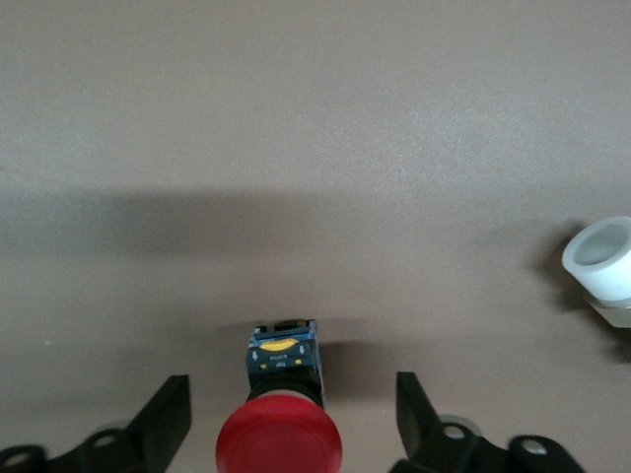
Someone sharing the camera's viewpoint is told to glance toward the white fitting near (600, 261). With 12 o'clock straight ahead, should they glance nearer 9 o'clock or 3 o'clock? 3 o'clock
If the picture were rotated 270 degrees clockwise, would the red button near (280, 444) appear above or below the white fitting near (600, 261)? below
